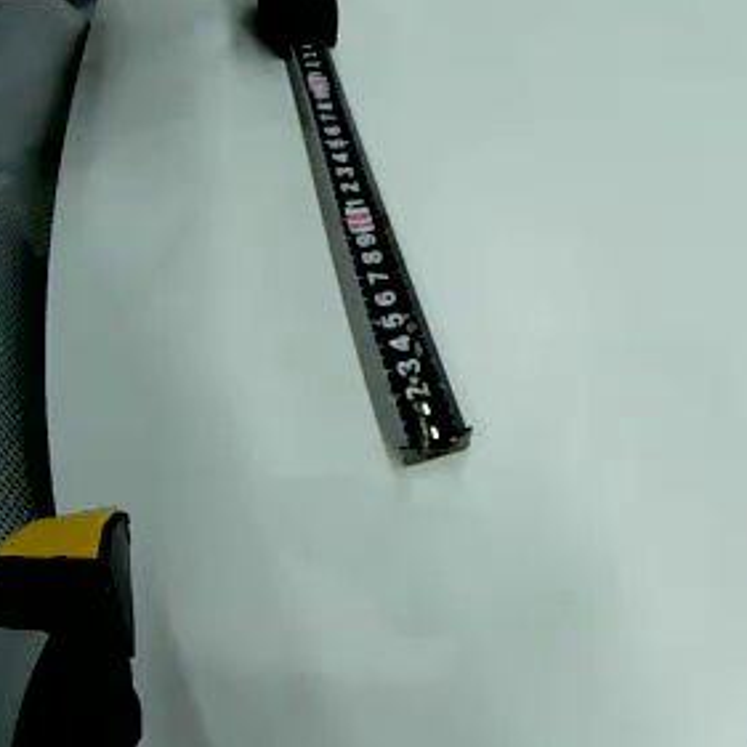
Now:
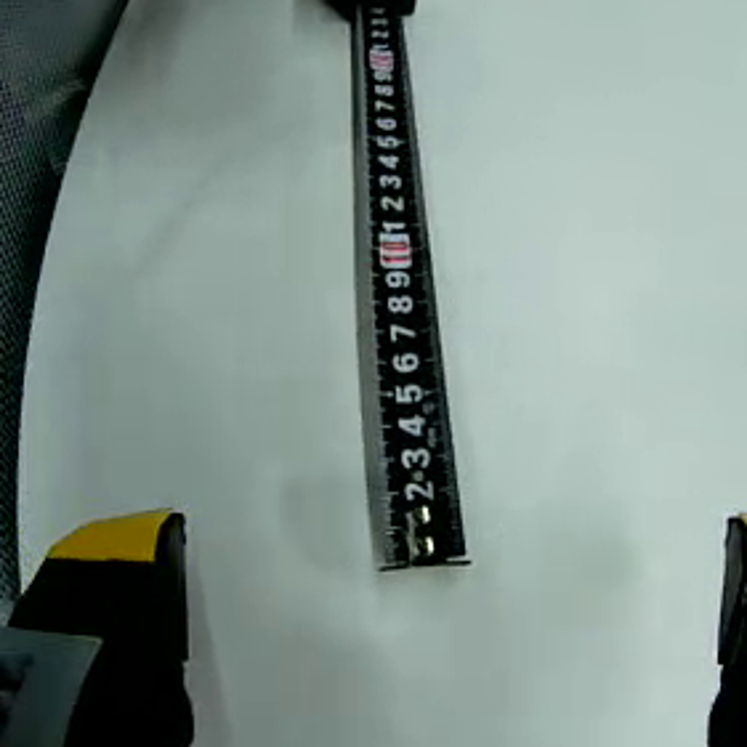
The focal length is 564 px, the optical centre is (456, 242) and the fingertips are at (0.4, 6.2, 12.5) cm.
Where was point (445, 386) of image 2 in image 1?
[443, 370]
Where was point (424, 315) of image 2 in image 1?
[409, 304]
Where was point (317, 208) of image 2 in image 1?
[285, 225]
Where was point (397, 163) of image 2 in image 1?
[352, 171]
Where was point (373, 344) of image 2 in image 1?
[370, 335]
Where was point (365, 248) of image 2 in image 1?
[344, 256]
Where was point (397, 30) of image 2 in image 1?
[326, 59]
